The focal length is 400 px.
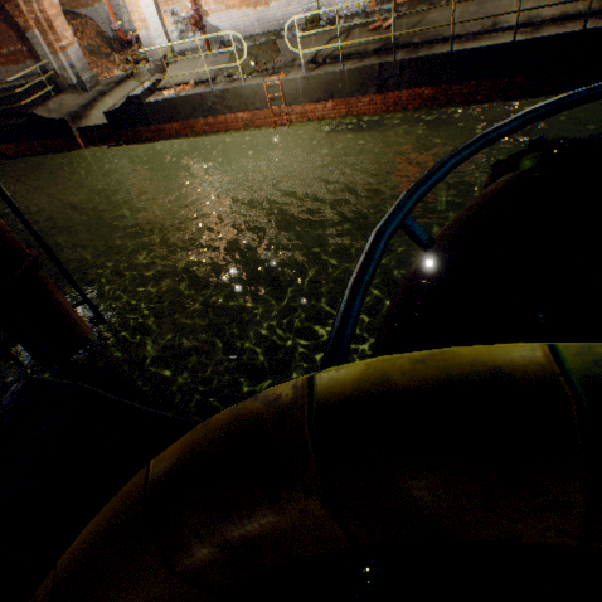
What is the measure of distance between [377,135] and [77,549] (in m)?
11.7

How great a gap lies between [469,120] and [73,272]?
14.8 m

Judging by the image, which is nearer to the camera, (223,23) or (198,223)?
(223,23)

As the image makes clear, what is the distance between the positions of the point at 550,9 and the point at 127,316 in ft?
46.5

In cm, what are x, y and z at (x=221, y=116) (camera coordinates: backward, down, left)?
(-1191, -555, 244)

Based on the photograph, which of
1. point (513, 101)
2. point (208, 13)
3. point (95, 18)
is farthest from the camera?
point (95, 18)

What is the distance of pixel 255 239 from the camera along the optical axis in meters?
14.1

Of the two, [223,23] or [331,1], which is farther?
[223,23]

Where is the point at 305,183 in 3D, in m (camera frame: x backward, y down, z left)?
(-12.88, -3.78, -0.09)

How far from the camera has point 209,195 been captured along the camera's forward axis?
14186mm

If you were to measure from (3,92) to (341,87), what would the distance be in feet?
47.7

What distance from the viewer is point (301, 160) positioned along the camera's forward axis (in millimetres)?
12341

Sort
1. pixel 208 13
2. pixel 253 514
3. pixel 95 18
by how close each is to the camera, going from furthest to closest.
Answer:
pixel 95 18
pixel 208 13
pixel 253 514

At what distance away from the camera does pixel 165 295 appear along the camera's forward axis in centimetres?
1361

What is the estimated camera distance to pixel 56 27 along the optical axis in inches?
529

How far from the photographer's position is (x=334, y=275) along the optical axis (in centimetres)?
1252

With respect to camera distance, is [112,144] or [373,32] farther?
[112,144]

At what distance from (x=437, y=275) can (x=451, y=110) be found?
9.85 meters

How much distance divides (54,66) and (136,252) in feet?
24.1

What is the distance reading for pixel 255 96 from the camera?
11178 millimetres

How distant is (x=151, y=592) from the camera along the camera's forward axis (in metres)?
0.98

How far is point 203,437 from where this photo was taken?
1024mm

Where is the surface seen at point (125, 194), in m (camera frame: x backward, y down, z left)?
(-15.41, -4.23, 6.97)
